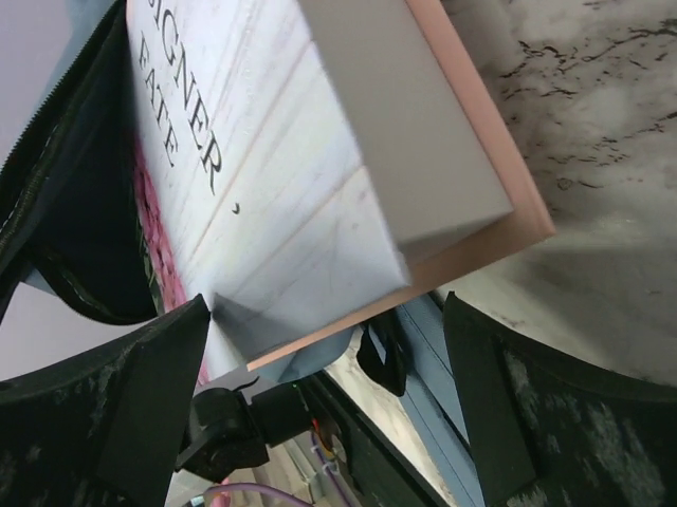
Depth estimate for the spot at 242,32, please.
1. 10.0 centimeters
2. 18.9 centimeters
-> 1
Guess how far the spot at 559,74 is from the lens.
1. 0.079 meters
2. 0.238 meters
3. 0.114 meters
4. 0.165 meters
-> 3
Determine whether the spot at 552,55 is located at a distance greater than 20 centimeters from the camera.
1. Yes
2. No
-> 2
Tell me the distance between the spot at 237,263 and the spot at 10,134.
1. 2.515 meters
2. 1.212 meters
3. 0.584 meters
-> 3
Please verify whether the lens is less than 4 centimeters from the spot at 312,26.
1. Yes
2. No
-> 2
